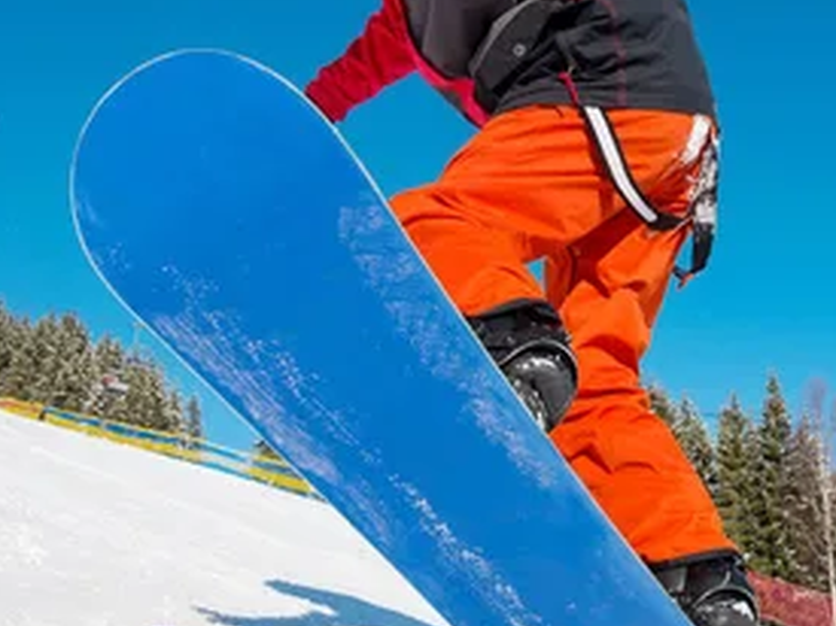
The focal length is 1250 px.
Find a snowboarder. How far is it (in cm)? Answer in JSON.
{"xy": [530, 95], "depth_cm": 205.4}
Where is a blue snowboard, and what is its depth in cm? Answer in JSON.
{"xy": [418, 429], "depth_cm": 173.2}
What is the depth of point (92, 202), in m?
2.055
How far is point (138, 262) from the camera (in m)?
2.025
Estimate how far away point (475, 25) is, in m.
2.151
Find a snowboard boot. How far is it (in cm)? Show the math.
Location: (533, 357)
Opposite edges: (503, 308), (563, 414)
Size in pixels = √((563 - 503)² + (414 - 308)²) = 122 px
Actual size ≈ 17.5 cm
Depth = focal length · actual size / size in pixels = 1250 · 17.5 / 122 = 179.3 cm
